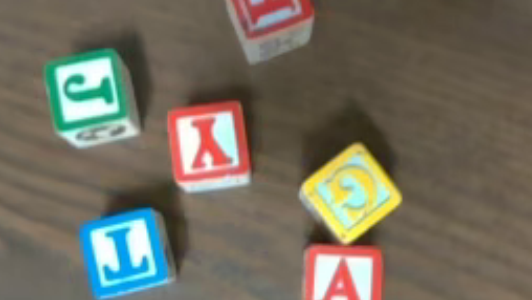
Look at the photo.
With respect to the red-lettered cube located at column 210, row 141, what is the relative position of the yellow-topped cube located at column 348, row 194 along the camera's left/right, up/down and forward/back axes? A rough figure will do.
Right by 55 mm, then down by 21 mm, then back by 1 mm

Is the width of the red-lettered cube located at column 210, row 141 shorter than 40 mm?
Yes

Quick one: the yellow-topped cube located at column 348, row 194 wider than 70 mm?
No

